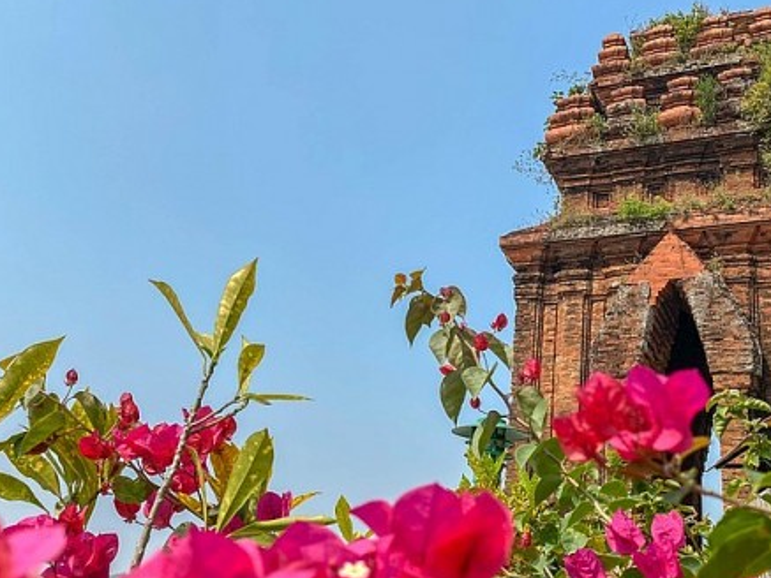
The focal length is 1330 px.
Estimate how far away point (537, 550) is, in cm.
111.9
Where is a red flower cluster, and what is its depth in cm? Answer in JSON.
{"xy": [634, 414], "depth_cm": 57.5}
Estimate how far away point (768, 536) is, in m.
0.53
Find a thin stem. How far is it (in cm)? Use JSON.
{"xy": [175, 464], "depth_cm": 78.7}
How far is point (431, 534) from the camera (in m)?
0.47
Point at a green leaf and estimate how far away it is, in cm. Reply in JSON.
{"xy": [738, 557], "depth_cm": 53.0}
